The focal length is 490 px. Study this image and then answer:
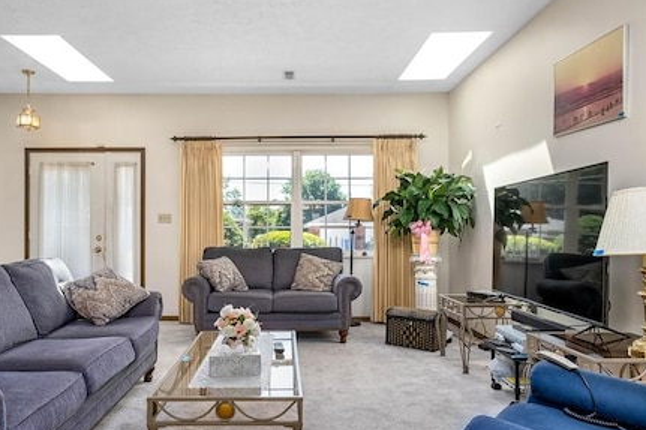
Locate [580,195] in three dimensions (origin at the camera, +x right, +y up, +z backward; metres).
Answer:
(1.46, 0.11, -2.92)

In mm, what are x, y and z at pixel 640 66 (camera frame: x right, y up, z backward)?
(1780, 834, -2939)

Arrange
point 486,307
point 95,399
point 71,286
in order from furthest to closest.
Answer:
point 486,307 > point 71,286 > point 95,399

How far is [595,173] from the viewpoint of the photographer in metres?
2.80

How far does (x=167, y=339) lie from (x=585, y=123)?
13.8ft

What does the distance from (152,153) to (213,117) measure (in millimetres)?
906

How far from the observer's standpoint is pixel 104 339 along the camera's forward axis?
9.32 ft

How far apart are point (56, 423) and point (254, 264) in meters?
3.57

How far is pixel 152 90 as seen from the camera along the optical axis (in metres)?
5.88

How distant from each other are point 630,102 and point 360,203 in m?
3.03

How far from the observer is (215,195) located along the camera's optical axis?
6003mm

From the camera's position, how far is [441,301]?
15.6 ft

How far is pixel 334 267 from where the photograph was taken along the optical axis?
5434 mm

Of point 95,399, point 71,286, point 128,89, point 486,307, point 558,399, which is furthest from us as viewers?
point 128,89

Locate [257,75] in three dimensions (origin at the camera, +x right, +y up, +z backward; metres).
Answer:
(-0.74, 1.53, -5.36)

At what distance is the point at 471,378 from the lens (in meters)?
3.89

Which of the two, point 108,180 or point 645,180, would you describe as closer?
point 645,180

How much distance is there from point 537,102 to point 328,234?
115 inches

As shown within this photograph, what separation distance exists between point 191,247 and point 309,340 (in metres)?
1.98

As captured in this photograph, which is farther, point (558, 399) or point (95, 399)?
point (95, 399)

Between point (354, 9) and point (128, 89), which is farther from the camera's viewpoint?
point (128, 89)

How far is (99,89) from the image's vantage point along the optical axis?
5.79m

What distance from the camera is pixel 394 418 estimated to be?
2.99m
